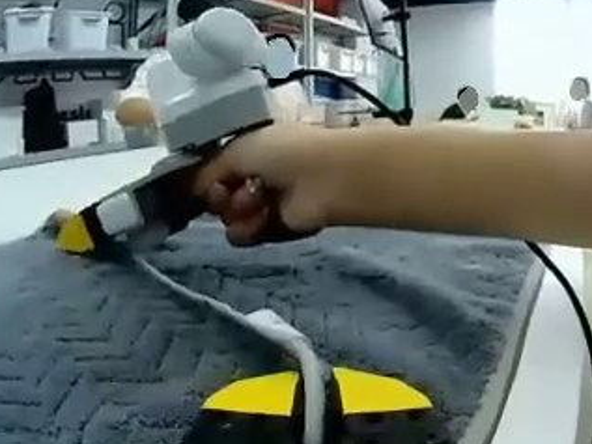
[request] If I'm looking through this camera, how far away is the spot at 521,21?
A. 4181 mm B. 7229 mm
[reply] A
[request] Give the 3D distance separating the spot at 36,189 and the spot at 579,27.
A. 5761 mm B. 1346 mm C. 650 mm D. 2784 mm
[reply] A
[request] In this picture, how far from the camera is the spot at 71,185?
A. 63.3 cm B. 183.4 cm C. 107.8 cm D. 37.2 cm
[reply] A
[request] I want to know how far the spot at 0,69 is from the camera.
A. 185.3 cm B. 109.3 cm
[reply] A
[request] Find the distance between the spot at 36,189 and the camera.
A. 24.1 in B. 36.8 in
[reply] A
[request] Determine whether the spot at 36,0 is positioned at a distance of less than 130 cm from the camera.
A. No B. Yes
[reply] A
